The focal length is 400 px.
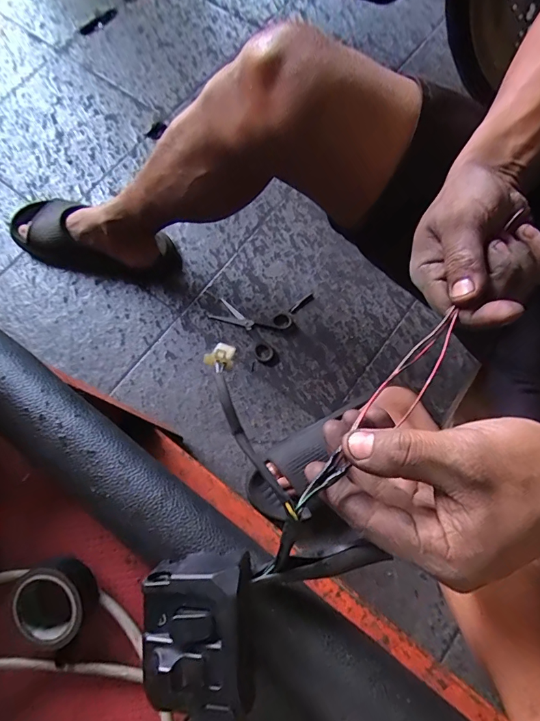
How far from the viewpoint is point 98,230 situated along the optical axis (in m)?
0.61

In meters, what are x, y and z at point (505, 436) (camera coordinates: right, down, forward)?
(0.111, 0.035, 0.187)

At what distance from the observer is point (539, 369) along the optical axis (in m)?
0.38

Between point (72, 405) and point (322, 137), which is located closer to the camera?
point (72, 405)

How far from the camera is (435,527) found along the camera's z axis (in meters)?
0.19

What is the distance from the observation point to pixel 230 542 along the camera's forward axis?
0.742ft

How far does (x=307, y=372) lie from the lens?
634 mm

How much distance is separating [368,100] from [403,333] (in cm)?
39.7

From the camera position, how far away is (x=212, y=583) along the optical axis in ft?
0.61

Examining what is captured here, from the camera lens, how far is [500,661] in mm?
245

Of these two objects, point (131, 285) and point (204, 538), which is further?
point (131, 285)

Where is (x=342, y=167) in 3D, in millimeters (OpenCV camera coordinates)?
(64, -170, 352)

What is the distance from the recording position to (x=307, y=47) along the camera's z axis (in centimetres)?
30.2

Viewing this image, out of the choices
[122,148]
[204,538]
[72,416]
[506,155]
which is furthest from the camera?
[122,148]

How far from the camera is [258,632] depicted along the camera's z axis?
210mm

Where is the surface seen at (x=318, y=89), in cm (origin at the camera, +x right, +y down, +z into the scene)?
(3.8, -20.8, 30.6)

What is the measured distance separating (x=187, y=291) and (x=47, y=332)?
0.784 ft

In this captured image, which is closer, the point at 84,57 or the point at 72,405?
the point at 72,405

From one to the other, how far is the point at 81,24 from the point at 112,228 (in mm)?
654

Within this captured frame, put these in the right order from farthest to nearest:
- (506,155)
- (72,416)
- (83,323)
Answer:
(83,323) → (506,155) → (72,416)

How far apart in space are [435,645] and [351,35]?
109.5 centimetres

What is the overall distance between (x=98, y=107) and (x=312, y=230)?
51.1 cm

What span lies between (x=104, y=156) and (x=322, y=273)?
1.566 ft
